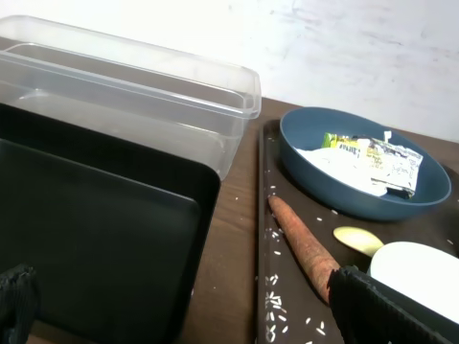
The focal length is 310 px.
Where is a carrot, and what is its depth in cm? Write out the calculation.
Location: (317, 262)
Edges: (294, 253), (316, 240)
Span in the image = sqrt((316 - 294)**2 + (253 - 240)**2) = 26 px
Real span ~ 2.3 cm
Distance = focal length * real span / span in the image = 310 * 2.3 / 26 = 27.4 cm
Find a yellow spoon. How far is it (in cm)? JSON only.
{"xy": [355, 238], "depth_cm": 31.0}
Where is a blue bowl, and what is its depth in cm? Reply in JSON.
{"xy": [307, 123], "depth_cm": 44.1}
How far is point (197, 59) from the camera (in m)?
0.385
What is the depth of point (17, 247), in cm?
24.6
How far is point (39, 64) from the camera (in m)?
0.290
